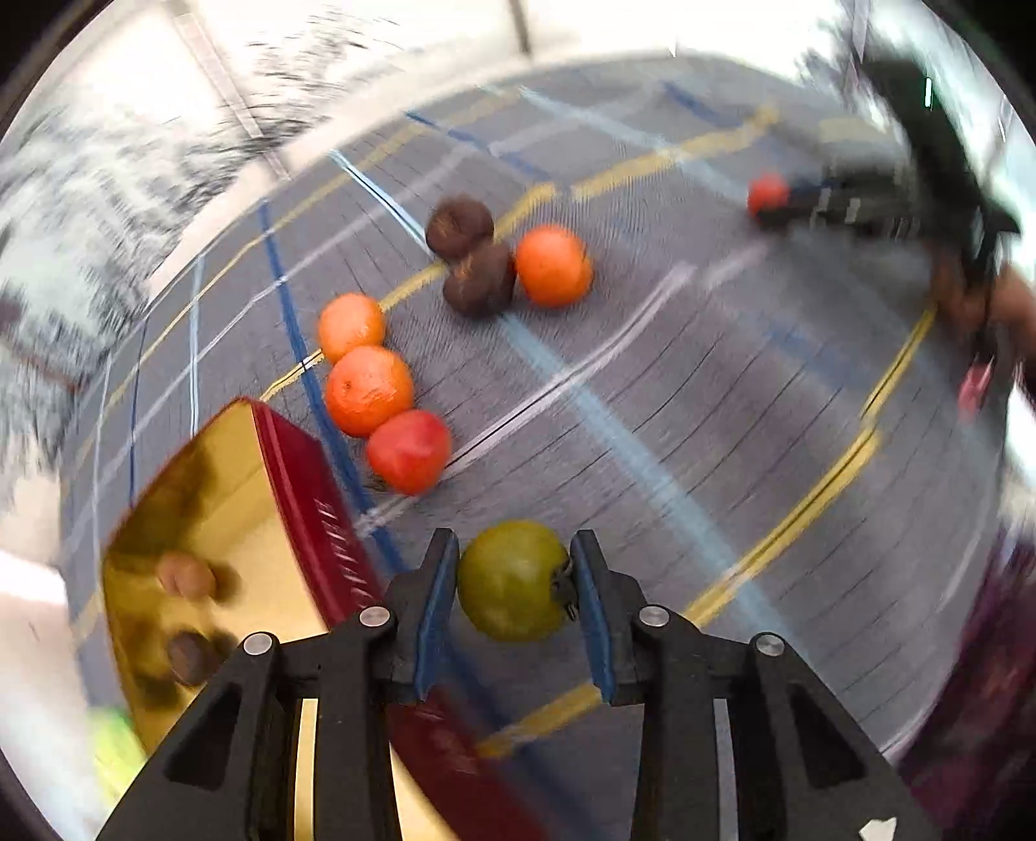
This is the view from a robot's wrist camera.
If a depth cutoff kept only the closer of the dark brown fruit at (461, 223) and the green tomato at (505, 570), would the dark brown fruit at (461, 223) be kept? Return JSON. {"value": "no"}
If the image is covered over from the bottom upward, is the small red tomato at (408, 451) hidden before the dark brown fruit at (461, 223)? Return JSON. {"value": "yes"}
